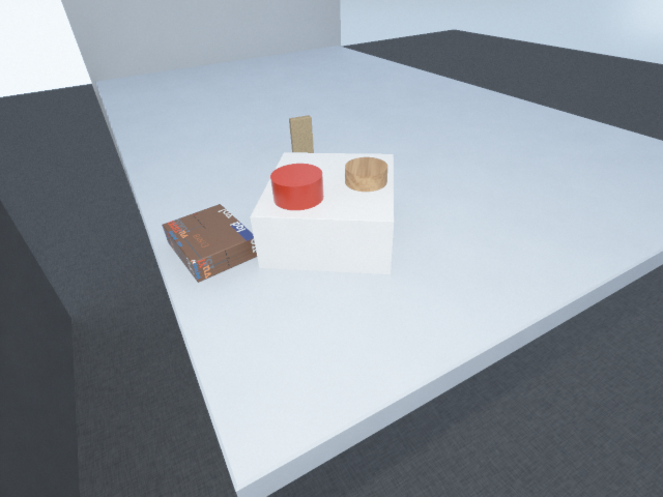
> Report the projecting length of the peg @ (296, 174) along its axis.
0.025 m
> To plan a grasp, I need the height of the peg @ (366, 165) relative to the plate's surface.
0.018 m
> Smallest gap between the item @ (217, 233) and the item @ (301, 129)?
0.174 m
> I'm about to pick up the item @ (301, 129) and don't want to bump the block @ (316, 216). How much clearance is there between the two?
0.105 m
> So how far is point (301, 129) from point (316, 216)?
0.260 m
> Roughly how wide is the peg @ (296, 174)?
0.049 m
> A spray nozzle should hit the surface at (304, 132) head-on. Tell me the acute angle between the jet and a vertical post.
90°
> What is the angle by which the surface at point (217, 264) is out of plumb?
0°
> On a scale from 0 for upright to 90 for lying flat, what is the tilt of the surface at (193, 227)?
90°
